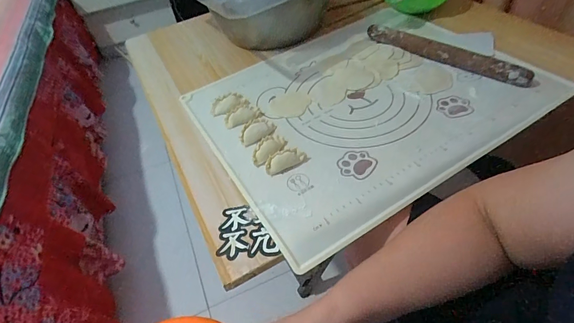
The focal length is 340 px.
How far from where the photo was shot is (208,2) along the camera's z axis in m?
0.807

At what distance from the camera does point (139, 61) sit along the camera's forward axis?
69.7cm

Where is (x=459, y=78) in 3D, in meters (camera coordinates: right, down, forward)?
(0.279, -0.134, 0.549)

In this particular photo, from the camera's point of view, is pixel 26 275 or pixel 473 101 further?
pixel 26 275

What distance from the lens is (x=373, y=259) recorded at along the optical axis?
36.4cm

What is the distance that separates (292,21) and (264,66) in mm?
97

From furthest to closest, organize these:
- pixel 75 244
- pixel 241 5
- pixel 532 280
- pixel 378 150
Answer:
pixel 75 244 → pixel 241 5 → pixel 378 150 → pixel 532 280

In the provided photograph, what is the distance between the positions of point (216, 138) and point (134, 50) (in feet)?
1.202

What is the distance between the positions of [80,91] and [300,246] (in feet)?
3.843

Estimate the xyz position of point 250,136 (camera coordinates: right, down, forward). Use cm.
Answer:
(-5.5, -3.8, 50.5)

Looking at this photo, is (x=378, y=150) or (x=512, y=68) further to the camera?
(x=512, y=68)

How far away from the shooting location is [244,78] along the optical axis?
2.028 feet

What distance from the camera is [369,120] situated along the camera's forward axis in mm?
509

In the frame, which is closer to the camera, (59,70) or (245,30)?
(245,30)

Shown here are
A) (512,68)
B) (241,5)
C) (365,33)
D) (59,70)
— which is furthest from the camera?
(59,70)

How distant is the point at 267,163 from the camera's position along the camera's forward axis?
1.483 ft

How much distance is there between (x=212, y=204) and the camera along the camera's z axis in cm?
44.1

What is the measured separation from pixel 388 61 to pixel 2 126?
0.818 metres

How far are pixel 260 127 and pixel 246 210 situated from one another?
0.468ft

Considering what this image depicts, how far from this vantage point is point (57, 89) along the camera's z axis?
1.085 meters

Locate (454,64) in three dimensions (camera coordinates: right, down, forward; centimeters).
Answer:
(27.8, -16.2, 56.2)

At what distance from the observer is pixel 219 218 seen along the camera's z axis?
42.3 centimetres

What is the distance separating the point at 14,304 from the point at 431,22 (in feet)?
2.982
